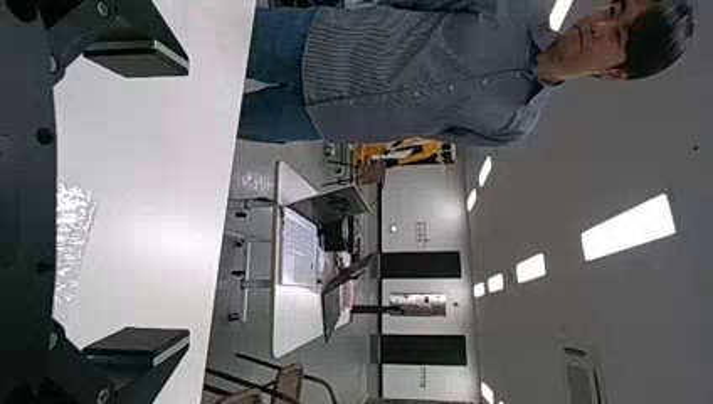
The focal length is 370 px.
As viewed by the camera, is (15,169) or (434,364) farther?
(434,364)

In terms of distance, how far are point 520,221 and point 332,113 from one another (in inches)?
197.99

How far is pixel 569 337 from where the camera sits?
3.827 m

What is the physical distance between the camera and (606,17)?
0.771 metres

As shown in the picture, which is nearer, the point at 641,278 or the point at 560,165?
the point at 641,278

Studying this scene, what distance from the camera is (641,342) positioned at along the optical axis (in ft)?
8.559

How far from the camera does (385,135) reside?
1073mm

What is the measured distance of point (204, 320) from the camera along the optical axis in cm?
51.2

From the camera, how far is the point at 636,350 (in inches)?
105.14

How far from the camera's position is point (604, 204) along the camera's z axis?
3.069 metres

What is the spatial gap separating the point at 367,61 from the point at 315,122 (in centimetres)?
22.4

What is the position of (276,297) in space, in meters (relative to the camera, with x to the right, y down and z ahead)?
(-0.248, 0.282, 1.060)

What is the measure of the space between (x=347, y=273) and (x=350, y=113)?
872mm

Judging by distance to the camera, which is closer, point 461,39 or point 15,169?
point 15,169

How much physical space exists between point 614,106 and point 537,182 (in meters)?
1.891

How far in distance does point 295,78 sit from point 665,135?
249.4cm

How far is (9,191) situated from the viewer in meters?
0.080

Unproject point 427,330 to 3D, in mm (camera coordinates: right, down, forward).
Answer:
(1603, 3181, 8881)

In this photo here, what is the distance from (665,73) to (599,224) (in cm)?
126.4

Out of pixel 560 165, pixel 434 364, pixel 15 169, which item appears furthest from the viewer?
pixel 434 364

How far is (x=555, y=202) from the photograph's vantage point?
13.544ft

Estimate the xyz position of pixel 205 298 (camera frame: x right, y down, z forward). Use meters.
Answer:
(-0.223, 0.141, 0.520)

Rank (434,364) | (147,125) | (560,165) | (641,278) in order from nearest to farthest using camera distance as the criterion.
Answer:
(147,125), (641,278), (560,165), (434,364)
